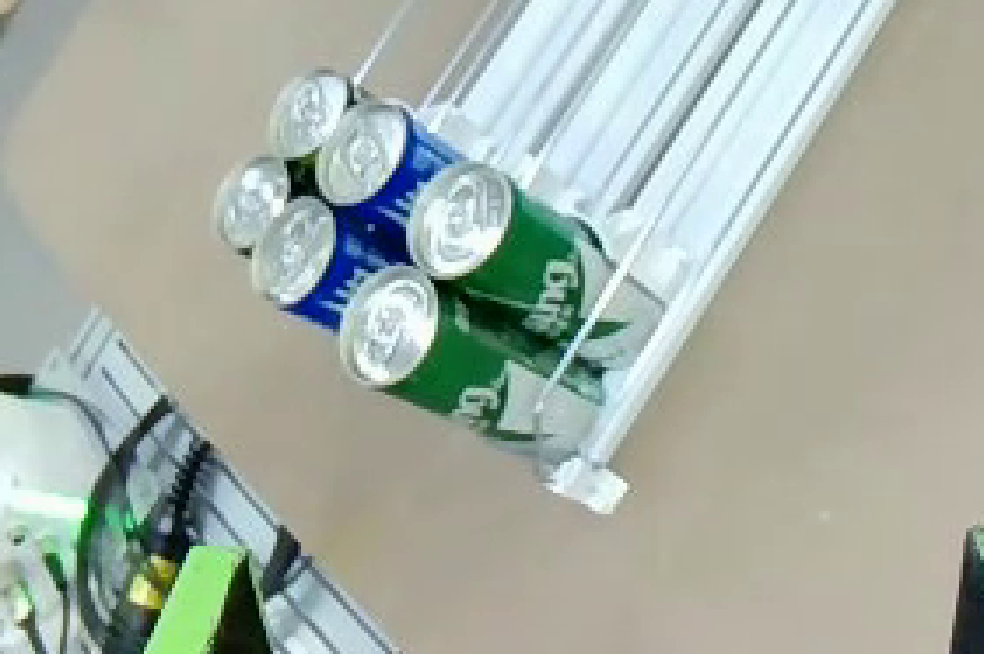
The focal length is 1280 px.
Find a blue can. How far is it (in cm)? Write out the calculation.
Location: (376, 159)
Endpoints: (347, 208), (416, 119)
Apparent size = √((416 - 347)² + (208 - 119)²) = 113 px
True size ≈ 4.9 cm
Distance from the camera = focal length × true size / apparent size = 1280 × 4.9 / 113 = 55.5 cm
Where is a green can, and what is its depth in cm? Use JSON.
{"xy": [414, 344], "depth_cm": 49.7}
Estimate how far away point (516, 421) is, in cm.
54.9
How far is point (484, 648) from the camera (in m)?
0.587
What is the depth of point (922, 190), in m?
0.572
